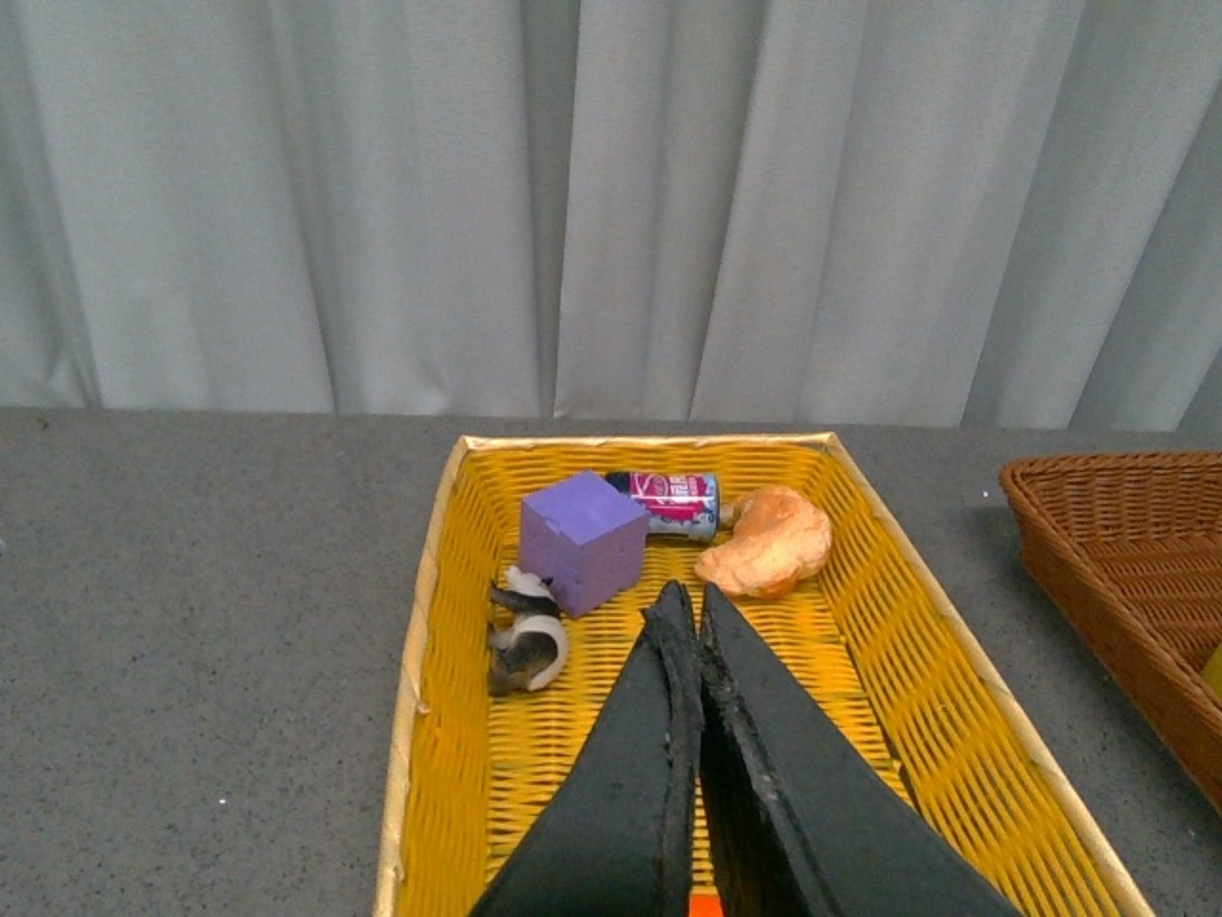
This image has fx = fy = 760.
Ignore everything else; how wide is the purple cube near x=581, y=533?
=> A grasp on the purple cube near x=581, y=533 requires a jaw opening of about 8.6 cm.
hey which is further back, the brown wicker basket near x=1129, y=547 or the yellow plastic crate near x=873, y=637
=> Of the brown wicker basket near x=1129, y=547 and the yellow plastic crate near x=873, y=637, the one with the larger depth is the brown wicker basket.
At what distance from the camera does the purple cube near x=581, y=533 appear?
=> The depth of the purple cube near x=581, y=533 is 44.5 cm.
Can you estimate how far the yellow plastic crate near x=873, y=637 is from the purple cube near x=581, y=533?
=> The actual distance between the purple cube near x=581, y=533 and the yellow plastic crate near x=873, y=637 is close to 18.5 cm.
